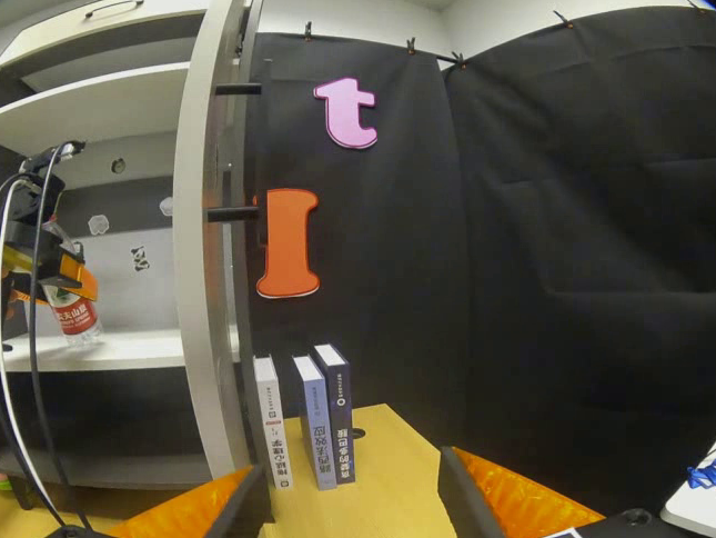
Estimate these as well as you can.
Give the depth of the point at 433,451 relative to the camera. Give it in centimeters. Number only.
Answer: 71
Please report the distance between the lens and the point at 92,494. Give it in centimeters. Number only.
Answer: 41
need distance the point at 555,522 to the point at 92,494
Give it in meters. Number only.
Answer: 0.81
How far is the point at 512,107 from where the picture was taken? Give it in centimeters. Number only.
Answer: 89
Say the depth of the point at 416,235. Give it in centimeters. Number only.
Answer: 101
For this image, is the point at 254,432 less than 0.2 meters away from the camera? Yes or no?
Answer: No
